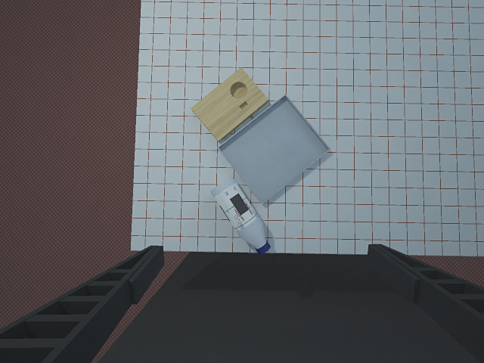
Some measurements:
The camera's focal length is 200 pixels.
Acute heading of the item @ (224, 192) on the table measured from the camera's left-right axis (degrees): 57
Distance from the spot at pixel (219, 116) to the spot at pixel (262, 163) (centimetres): 14.2
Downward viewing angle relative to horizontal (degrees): 87
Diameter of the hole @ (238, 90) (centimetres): 3.9
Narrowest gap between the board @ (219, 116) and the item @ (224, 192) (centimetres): 8.7
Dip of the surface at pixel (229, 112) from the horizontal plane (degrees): 0
